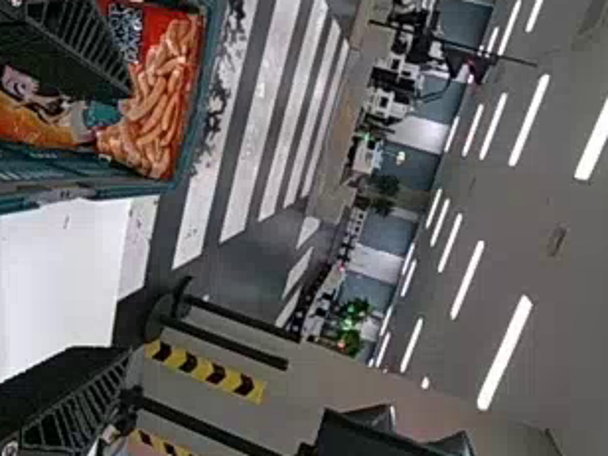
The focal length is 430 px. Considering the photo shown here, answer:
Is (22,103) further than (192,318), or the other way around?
(192,318)

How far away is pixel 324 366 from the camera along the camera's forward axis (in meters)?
3.070

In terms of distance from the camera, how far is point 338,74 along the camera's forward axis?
5.919 metres

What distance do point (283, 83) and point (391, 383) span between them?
8.428 feet

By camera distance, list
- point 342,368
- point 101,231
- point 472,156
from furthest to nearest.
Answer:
1. point 472,156
2. point 342,368
3. point 101,231

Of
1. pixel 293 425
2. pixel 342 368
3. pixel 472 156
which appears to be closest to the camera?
pixel 293 425

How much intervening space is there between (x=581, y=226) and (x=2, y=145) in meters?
3.987

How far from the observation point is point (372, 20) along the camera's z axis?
20.097 feet

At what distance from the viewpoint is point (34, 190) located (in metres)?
0.294

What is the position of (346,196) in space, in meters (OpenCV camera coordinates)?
(0.823, -0.625, 8.426)

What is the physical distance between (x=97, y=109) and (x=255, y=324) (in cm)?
269.4

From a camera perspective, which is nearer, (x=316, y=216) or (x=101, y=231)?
(x=101, y=231)

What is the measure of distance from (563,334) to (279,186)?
295.3 cm

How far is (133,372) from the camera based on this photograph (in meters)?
2.636

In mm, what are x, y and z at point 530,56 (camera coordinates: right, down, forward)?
(3649, -2786, 6923)

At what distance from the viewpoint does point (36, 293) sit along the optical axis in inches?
21.31

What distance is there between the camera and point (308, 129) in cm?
518.8

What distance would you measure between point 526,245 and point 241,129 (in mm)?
3281

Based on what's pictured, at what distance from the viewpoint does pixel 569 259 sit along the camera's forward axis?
3.510 m

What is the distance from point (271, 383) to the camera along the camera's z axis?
2.740 m

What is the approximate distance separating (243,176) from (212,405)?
1736 mm

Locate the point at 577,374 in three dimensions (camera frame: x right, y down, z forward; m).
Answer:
(1.822, 0.976, 2.888)
